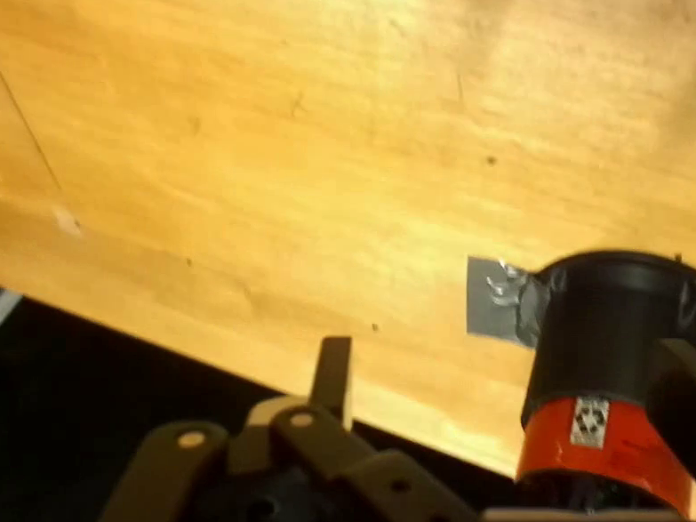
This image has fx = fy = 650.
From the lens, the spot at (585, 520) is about 9.3 centimetres away.
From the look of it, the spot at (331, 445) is 11.1 centimetres from the camera.
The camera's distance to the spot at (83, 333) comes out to 86.1 centimetres.
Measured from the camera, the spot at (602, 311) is 29.4 centimetres away.
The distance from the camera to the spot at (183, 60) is 31.3 centimetres.
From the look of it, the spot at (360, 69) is 27.6 centimetres from the camera.
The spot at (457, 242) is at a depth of 33.6 centimetres.
